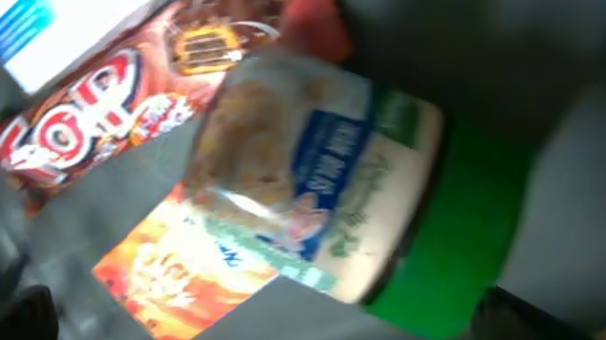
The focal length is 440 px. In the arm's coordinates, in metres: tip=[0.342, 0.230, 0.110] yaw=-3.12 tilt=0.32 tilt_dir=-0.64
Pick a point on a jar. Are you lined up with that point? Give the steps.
Jar: at (317, 183)
Going straight down, the gripper lands at: (277, 266)
Gap right in the image ≈ 0.010 m
Gap up in the image ≈ 0.024 m
Image right, in the arm's axes = (cos(yaw), sin(yaw)) = (cos(-3.12), sin(-3.12)) = (-1.000, -0.022)
Image up, in the arm's axes = (-sin(yaw), cos(yaw)) = (0.022, -1.000)
Move = gap right × image right + gap up × image up = 0.010 × (-1.000, -0.022) + 0.024 × (0.022, -1.000) = (-0.009, -0.024) m
Target = tip + move = (0.342, 0.230) + (-0.009, -0.024) = (0.333, 0.206) m
Length of the move = √((-0.009)² + (-0.024)²) = 0.026 m
Lined up (within 0.02 m)? 0.026 ≥ 0.02, so no
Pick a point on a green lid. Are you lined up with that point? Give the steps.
Green lid: at (476, 249)
Going straight down, the gripper lands at: (277, 266)
Gap right in the image ≈ 0.048 m
Gap up in the image ≈ 0.009 m
Image right, in the arm's axes = (cos(yaw), sin(yaw)) = (cos(-3.12), sin(-3.12)) = (-1.000, -0.022)
Image up, in the arm's axes = (-sin(yaw), cos(yaw)) = (0.022, -1.000)
Move = gap right × image right + gap up × image up = 0.048 × (-1.000, -0.022) + 0.009 × (0.022, -1.000) = (-0.048, -0.010) m
Target = tip + move = (0.342, 0.230) + (-0.048, -0.010) = (0.294, 0.220) m
Length of the move = √((-0.048)² + (-0.010)²) = 0.049 m
Lined up (within 0.02 m)? 0.049 ≥ 0.02, so no
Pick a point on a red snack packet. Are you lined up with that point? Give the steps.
Red snack packet: at (115, 94)
Going straight down, the gripper lands at: (277, 266)
Gap right in the image ≈ -0.078 m
Gap up in the image ≈ 0.035 m
Image right, in the arm's axes = (cos(yaw), sin(yaw)) = (cos(-3.12), sin(-3.12)) = (-1.000, -0.022)
Image up, in the arm's axes = (-sin(yaw), cos(yaw)) = (0.022, -1.000)
Move = gap right × image right + gap up × image up = -0.078 × (-1.000, -0.022) + 0.035 × (0.022, -1.000) = (0.079, -0.033) m
Target = tip + move = (0.342, 0.230) + (0.079, -0.033) = (0.421, 0.197) m
Length of the move = √(0.079² + (-0.033)²) = 0.086 m
Lined up (within 0.02 m)? 0.086 ≥ 0.02, so no
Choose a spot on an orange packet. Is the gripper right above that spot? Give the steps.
Orange packet: at (178, 272)
Going straight down, the gripper lands at: (277, 266)
Gap right in the image ≈ -0.049 m
Gap up in the image ≈ -0.034 m
Image right, in the arm's axes = (cos(yaw), sin(yaw)) = (cos(-3.12), sin(-3.12)) = (-1.000, -0.022)
Image up, in the arm's axes = (-sin(yaw), cos(yaw)) = (0.022, -1.000)
Move = gap right × image right + gap up × image up = -0.049 × (-1.000, -0.022) + (-0.034) × (0.022, -1.000) = (0.048, 0.035) m
Target = tip + move = (0.342, 0.230) + (0.048, 0.035) = (0.390, 0.265) m
Length of the move = √(0.048² + 0.035²) = 0.059 m
Lined up (within 0.02 m)? 0.059 ≥ 0.02, so no
